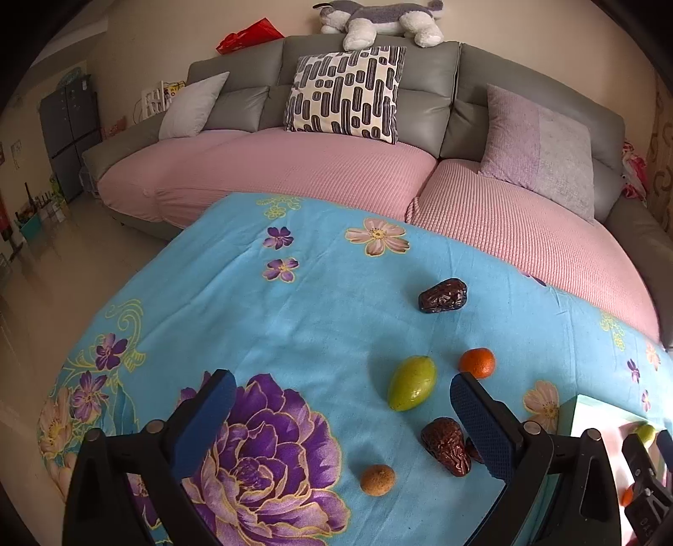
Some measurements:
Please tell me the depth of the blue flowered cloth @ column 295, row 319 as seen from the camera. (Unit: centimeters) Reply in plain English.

Approximately 25.7 centimetres.

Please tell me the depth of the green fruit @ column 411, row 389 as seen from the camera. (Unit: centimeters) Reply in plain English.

Approximately 18.8 centimetres.

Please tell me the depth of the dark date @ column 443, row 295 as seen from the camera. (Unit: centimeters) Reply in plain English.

Approximately 25.2 centimetres.

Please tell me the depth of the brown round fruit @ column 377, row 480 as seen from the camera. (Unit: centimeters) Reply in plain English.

Approximately 14.5 centimetres.

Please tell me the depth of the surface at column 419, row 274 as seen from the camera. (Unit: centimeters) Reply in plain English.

Approximately 30.5 centimetres.

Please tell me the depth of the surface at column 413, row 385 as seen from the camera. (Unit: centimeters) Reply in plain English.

Approximately 18.9 centimetres.

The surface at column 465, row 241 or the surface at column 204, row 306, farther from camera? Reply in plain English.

My answer is the surface at column 465, row 241.

